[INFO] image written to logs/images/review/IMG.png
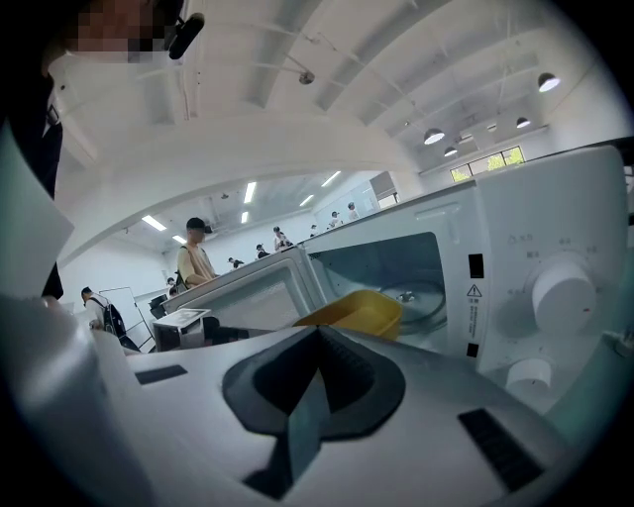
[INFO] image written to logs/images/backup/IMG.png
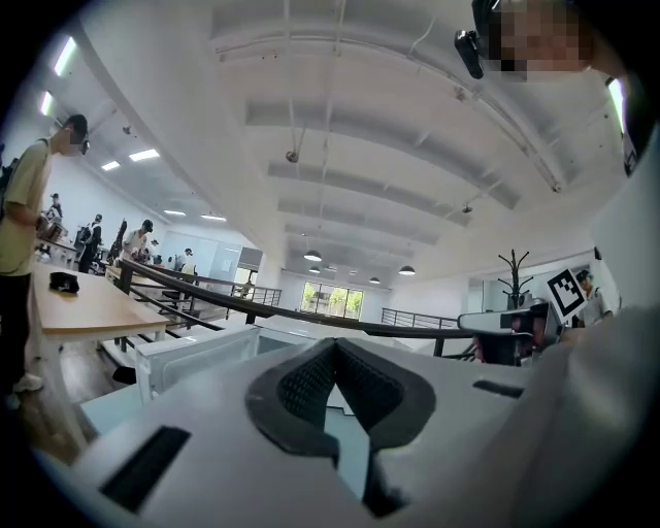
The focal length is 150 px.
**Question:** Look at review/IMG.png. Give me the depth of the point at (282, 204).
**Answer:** 501 cm

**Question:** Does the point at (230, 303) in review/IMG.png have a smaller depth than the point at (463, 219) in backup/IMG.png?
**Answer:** yes

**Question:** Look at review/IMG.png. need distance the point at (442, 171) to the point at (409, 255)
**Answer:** 654 cm

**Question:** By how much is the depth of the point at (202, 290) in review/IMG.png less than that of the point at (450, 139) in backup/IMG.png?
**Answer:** 149 cm

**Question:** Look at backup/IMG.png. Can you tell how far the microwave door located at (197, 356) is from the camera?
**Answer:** 22 cm

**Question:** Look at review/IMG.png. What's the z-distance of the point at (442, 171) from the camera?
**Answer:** 426 cm

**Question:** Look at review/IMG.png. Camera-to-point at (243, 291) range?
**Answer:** 31 cm

